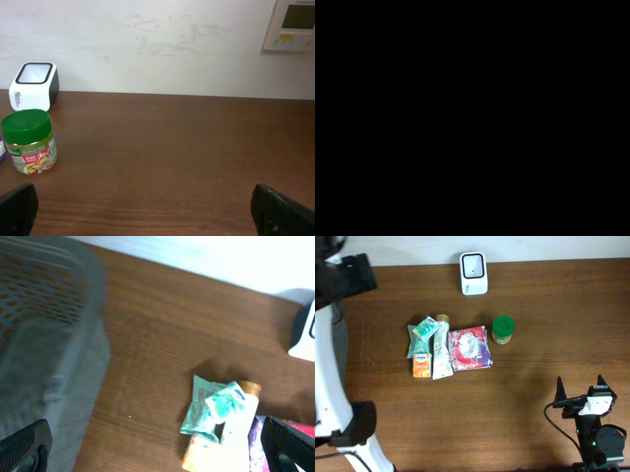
Along the camera's viewing axis, the beige wall panel near (304, 24) is 56.3 centimetres out.
Along the camera's viewing axis, the white wall near (150, 46) is 56.7 centimetres out.
Along the camera's viewing axis, point (67, 29) is 53.0 centimetres out.
